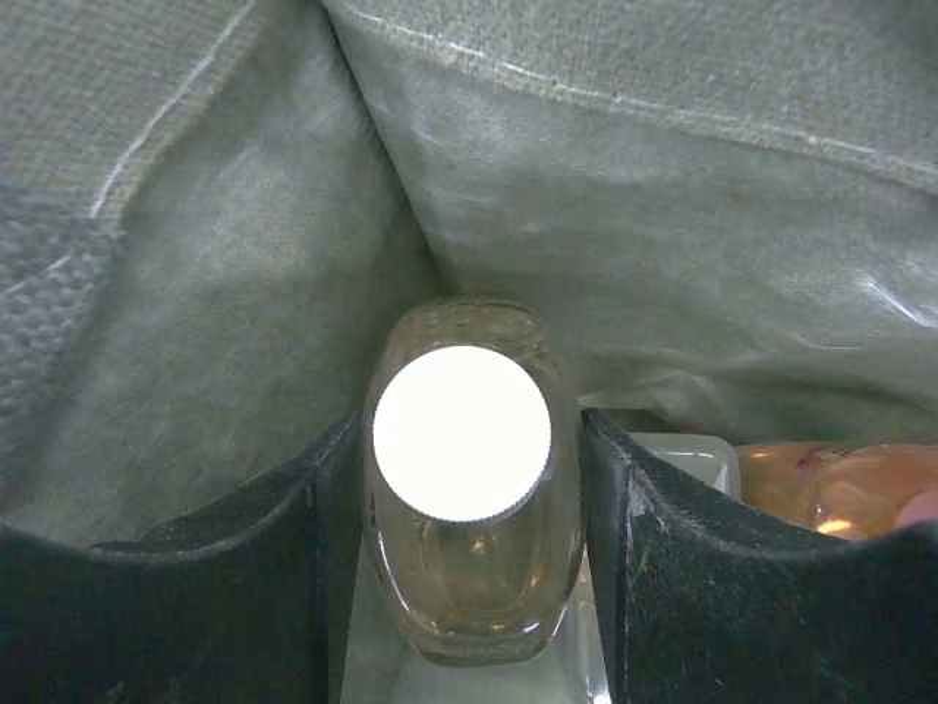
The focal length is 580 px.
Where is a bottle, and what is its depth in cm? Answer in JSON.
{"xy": [462, 484], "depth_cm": 9.3}
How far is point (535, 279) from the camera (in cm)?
14.4
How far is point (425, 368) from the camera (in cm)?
9.9
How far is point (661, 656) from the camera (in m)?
0.080
